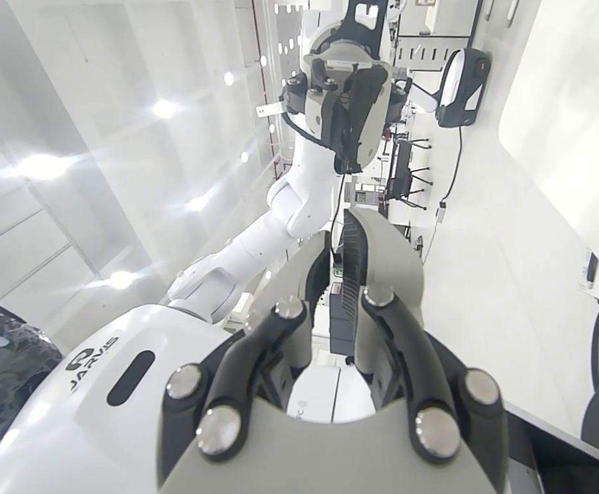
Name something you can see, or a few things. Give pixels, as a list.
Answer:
- strap (338, 211)

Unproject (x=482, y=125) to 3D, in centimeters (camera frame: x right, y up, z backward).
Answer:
(166.9, 110.6, -235.5)

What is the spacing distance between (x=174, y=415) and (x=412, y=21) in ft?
12.386

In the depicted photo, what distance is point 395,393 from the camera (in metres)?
0.074

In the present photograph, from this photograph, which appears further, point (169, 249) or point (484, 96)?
point (169, 249)

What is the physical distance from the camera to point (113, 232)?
4707 millimetres

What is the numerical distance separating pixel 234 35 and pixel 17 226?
4.902 meters

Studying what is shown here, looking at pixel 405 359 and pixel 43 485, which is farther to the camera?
pixel 43 485

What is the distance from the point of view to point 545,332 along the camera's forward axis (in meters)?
1.354

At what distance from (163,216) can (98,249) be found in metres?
0.990

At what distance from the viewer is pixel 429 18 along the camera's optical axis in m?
2.230

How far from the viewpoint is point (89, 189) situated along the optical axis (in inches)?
167.93

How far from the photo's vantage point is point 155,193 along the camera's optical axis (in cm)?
490.0

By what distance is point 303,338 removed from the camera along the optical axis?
89mm

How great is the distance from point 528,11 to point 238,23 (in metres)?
5.802

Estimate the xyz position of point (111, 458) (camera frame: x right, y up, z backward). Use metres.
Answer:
(-0.202, -0.231, -0.364)

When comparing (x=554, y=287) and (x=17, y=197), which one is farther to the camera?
(x=17, y=197)

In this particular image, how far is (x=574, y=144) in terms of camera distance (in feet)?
1.016
